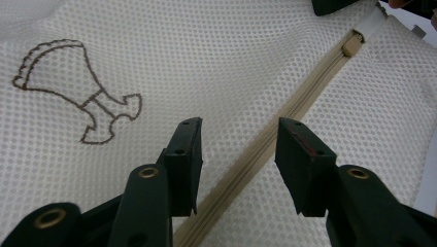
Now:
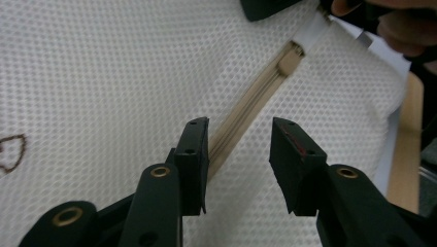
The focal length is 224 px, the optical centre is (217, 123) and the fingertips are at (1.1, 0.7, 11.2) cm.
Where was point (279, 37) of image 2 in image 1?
[343, 26]
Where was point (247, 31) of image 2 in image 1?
[316, 22]
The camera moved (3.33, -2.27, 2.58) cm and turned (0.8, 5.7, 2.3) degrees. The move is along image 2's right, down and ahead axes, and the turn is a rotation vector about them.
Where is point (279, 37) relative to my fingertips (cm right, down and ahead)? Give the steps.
Match in image 1: (343, 26)
Lens distortion: small
With the camera's turn undone = (343, 26) rotated by (-0.8, -5.7, -2.3) degrees = (311, 30)
Parallax in x = 311 - 279 = 32 px
Pixels from centre = 311 - 217 = 94 px
Depth = (focal length × move right - pixels from centre × move ahead) / parallax = (224 × 3.33 - 94 × 2.58) / 32 = (745.92 - 242.52) / 32 = 503.4 / 32 = 15.7 cm
Right of the camera = (x - centre x) × depth / focal length = (279 - 217) × 15.7 / 224 = 4.3 cm
Down from the camera = (y - centre y) × depth / focal length = (37 - 123) × 15.7 / 224 = -6.0 cm
Offset = (right, down, depth) - fingertips = (4.3, -6.0, 15.7) - (1.1, 0.7, 11.2) = (3.2, -6.7, 4.5) cm
Between the fingers? no
